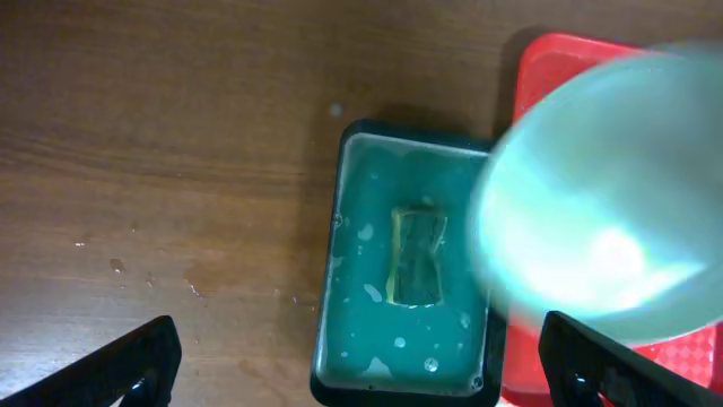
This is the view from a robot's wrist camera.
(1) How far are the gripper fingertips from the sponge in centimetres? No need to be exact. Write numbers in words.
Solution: Twenty-eight centimetres
